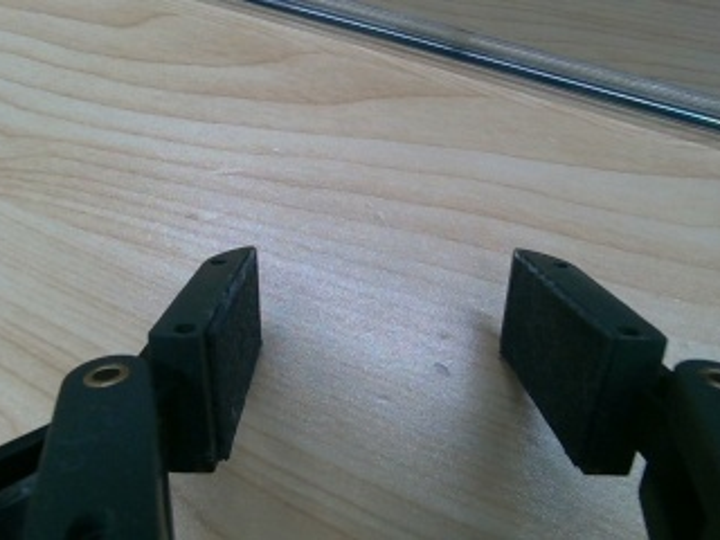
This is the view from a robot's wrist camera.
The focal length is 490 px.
[INFO] closer: point x=115, y=205 or point x=228, y=82: point x=115, y=205
[INFO] depth of the light wooden table located at x=93, y=136: 13.5 cm
[INFO] viewer distance to point x=196, y=318: 6.4 cm
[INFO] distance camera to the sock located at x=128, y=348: not found
